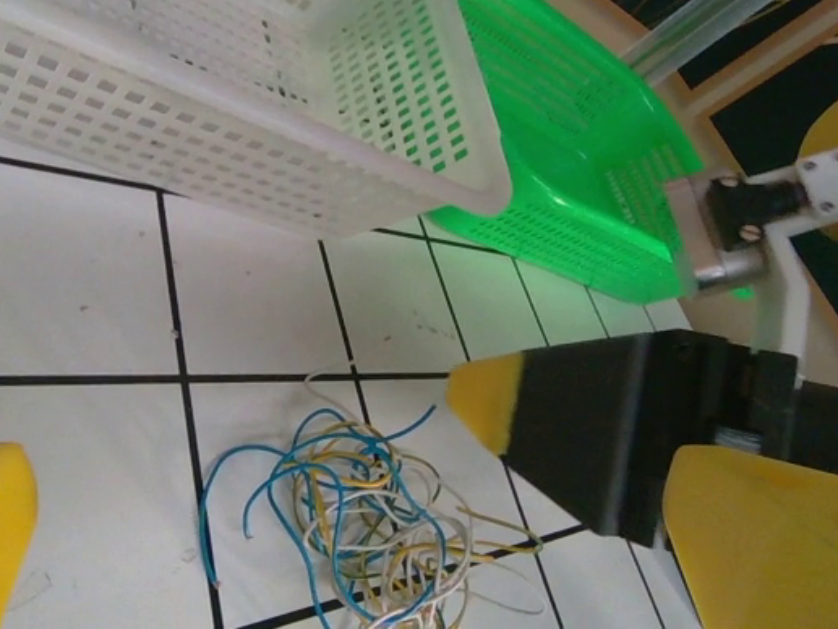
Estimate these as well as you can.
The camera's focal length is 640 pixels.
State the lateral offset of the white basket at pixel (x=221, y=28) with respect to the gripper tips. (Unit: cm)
Left by 8 centimeters.
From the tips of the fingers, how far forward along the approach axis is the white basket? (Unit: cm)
Roughly 37 centimeters.
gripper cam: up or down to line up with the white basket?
Up.
